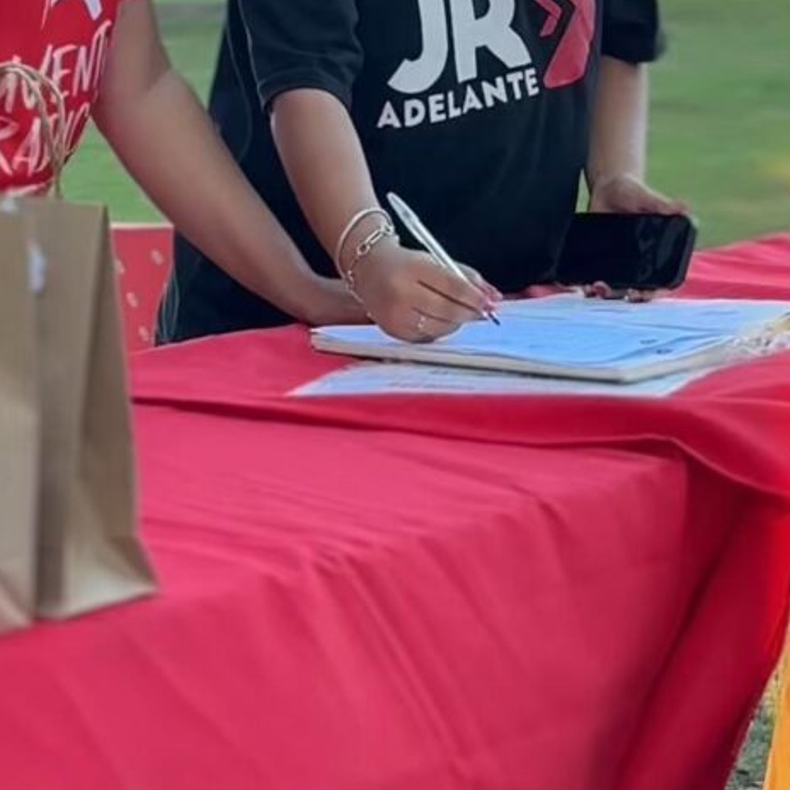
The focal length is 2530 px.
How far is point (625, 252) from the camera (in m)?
2.932
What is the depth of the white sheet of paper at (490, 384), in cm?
233.6
